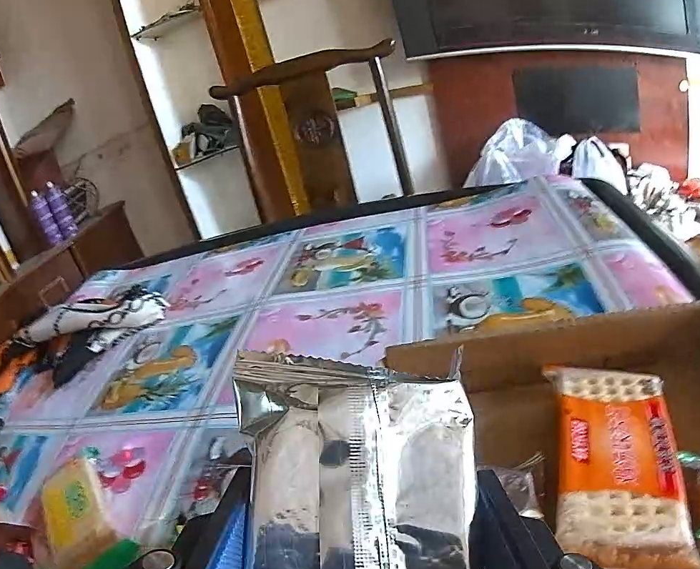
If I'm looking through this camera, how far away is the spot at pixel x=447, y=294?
Roughly 345 mm.

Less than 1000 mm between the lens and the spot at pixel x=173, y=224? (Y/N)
N.

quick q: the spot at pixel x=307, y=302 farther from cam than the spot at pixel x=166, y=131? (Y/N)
N.

